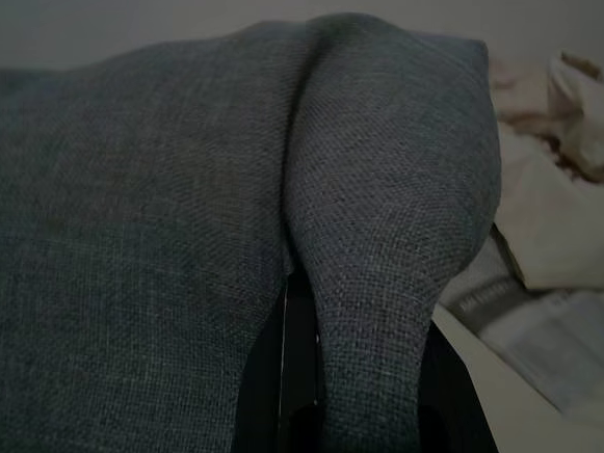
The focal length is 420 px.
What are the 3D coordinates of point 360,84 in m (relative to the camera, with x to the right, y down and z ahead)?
(0.015, -0.037, 0.110)

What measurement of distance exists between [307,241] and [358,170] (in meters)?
0.018

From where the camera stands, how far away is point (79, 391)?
8.5 centimetres

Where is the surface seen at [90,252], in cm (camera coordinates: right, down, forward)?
(-4.5, 0.6, 9.2)

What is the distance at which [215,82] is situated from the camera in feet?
0.380

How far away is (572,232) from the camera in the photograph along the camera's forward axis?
1.319ft

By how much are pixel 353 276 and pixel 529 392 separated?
30.1 centimetres

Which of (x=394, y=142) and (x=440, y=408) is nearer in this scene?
(x=440, y=408)

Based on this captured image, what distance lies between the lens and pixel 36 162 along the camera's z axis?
0.334 feet

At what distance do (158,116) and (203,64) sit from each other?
23 mm

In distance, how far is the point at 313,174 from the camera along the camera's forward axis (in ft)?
0.310

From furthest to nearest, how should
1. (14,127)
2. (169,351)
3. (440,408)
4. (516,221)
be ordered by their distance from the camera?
1. (516,221)
2. (14,127)
3. (169,351)
4. (440,408)

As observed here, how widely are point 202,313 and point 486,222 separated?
6.7 centimetres

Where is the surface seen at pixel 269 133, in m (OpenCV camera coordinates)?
(-0.008, -0.024, 0.107)

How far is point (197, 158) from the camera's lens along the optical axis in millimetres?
103

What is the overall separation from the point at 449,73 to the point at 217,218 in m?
0.081

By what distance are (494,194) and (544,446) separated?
0.249 meters

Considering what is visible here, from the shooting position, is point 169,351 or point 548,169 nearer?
point 169,351

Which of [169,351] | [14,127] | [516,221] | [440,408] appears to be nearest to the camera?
[440,408]

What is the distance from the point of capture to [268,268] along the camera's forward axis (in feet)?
0.314

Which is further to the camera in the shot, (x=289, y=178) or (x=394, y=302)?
(x=289, y=178)

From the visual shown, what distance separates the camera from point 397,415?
0.208 feet

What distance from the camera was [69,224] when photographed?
3.70 inches
